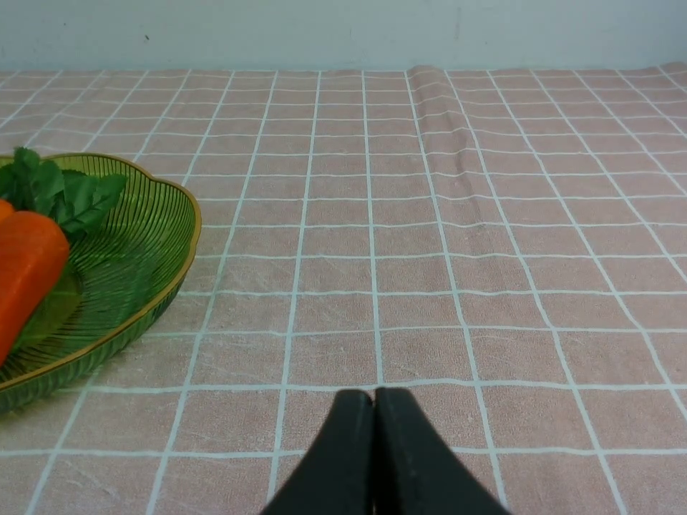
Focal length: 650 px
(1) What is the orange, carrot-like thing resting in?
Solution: A green dish with a gold rim
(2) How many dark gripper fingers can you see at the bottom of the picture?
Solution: Two
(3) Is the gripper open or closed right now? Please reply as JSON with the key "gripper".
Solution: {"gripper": "closed"}
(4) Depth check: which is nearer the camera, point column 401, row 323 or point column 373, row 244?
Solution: point column 401, row 323
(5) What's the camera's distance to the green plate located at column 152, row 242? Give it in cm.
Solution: 40.2 centimeters
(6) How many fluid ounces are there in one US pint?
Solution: 16 fluid ounces
